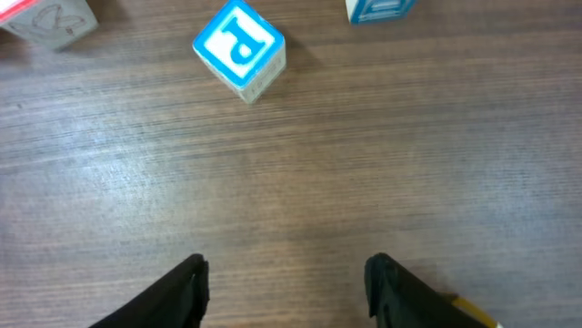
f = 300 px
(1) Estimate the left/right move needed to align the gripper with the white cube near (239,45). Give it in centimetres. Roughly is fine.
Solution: 2 cm left.
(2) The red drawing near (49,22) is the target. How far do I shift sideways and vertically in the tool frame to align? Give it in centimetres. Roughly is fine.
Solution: 12 cm left / 7 cm up.
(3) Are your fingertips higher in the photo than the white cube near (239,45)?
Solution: No.
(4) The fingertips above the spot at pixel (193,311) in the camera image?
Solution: Yes.
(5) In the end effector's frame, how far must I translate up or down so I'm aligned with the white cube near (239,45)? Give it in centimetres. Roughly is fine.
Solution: 6 cm up.
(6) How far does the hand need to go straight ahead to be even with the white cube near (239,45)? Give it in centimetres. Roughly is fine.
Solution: 7 cm.
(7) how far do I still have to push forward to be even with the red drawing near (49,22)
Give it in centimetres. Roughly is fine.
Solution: 8 cm.
